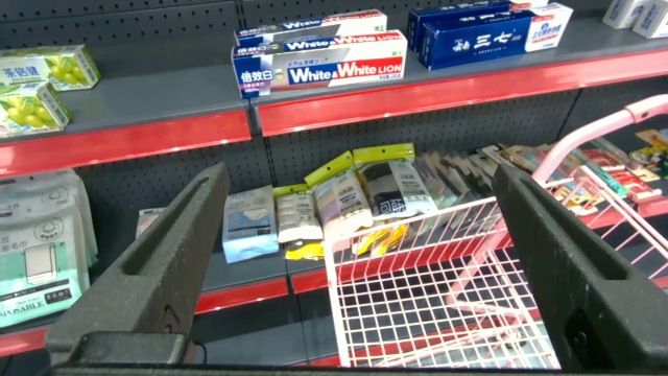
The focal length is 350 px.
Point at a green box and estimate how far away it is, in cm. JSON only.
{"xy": [33, 111], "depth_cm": 39.4}
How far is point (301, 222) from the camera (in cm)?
79.9
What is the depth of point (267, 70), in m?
0.435
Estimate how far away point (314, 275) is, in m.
0.757
